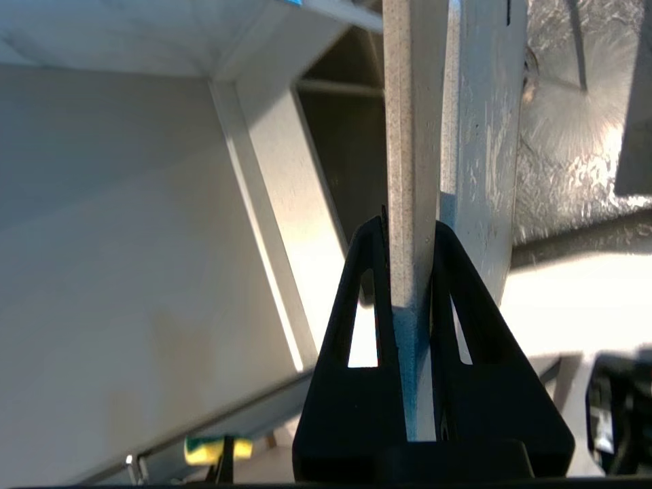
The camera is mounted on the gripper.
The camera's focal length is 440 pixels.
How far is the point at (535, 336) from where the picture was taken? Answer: 47.7 cm from the camera.
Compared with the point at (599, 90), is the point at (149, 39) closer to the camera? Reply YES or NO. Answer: NO
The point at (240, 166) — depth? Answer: About 84.2 cm.
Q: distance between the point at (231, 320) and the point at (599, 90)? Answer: ~66.7 cm
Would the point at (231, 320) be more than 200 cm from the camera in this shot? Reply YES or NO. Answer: NO
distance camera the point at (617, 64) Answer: The camera is 54.3 cm from the point at (617, 64).
